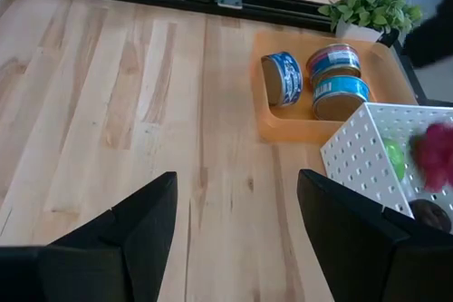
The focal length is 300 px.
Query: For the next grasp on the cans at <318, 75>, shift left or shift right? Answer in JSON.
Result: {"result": "right"}
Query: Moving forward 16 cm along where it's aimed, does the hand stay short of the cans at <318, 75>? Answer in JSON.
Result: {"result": true}
